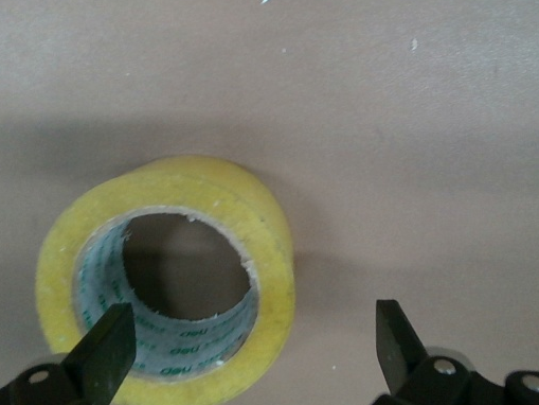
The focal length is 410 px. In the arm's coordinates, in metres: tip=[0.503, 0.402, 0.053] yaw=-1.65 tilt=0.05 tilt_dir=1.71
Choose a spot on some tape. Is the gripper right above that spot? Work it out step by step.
Tape: pixel (194, 365)
Where the gripper would land: (258, 300)
Gap right in the image: about -0.031 m
Gap up in the image: about -0.036 m
Image right, in the arm's axes = (cos(yaw), sin(yaw)) = (cos(-1.65), sin(-1.65)) = (-0.079, -0.997)
Image up, in the arm's axes = (-sin(yaw), cos(yaw)) = (0.997, -0.079)
Move = gap right * image right + gap up * image up = -0.031 * (-0.079, -0.997) + (-0.036) * (0.997, -0.079) = (-0.033, 0.034) m
New position = tip + move = (0.503, 0.402) + (-0.033, 0.034) = (0.470, 0.436) m
Distance to move = sqrt((-0.033)^2 + 0.034^2) = 0.047 m
Lined up (within 0.02 m)? 0.047 >= 0.02, so no
